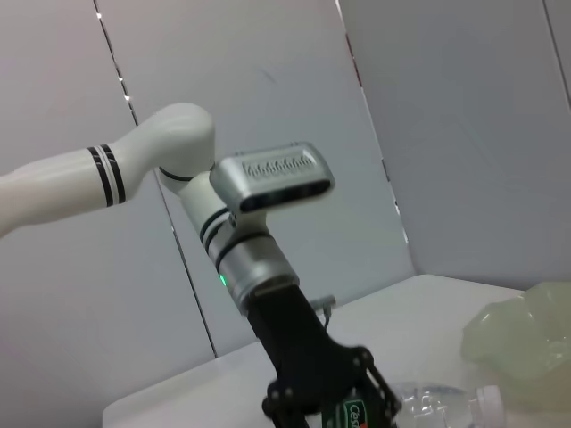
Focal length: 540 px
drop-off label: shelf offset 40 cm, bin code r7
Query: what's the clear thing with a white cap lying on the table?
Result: a plastic bottle
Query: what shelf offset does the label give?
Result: 40 cm
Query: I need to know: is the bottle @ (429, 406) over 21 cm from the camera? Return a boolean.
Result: True
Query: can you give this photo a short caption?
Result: A white robot arm with a black gripper reaches down to a white table.
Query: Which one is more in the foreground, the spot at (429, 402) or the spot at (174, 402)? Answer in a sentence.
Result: The spot at (429, 402) is closest.
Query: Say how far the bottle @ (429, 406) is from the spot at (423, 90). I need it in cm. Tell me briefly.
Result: 51.2 cm
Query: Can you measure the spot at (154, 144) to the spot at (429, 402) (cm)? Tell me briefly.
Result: Around 32.7 cm, point to point.
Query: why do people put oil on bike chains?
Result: It cuts down friction and helps prevent rust and wear.
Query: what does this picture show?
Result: A white robot arm with a camera mounted on it and a black gripper is working over a white table, with a clear bottle and a pale translucent greenish object nearby and grey panels behind.
